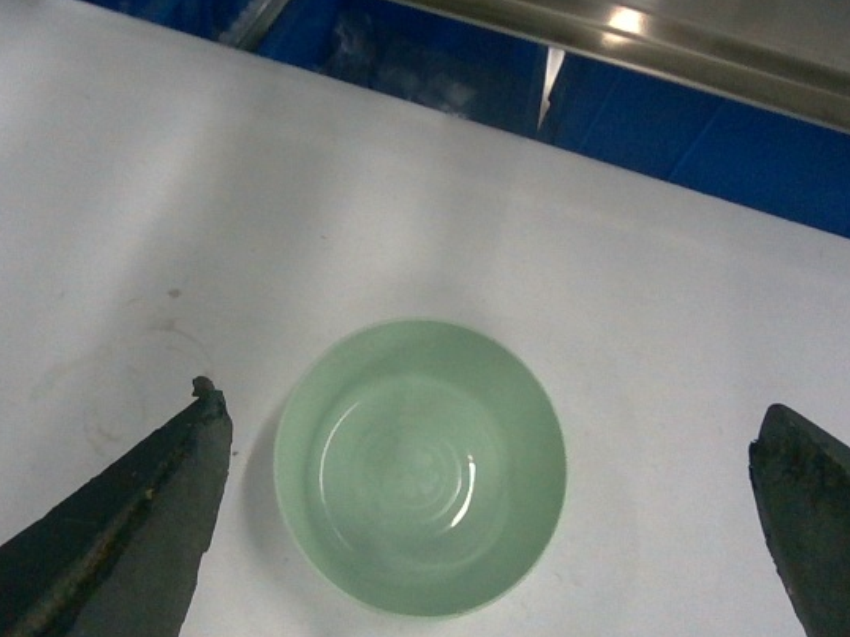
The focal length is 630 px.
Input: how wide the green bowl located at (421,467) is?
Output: 117 millimetres
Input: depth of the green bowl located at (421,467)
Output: 294 millimetres
